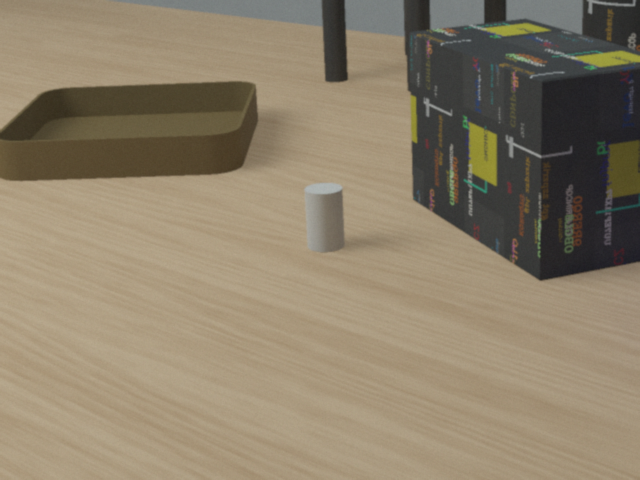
How far from the tray at pixel (131, 120) is the box at pixel (529, 142)?
Answer:
roughly 36.3 cm
Which would the camera see as farther away: the cap at pixel (324, 217) or point (326, 7)?
Answer:
point (326, 7)
How far is the tray at pixel (131, 120) beyond point (316, 283) as seen from the camera?
Answer:
roughly 27.6 cm
Point (528, 27) is how far from the cap at pixel (324, 217)?
Answer:
roughly 13.9 cm
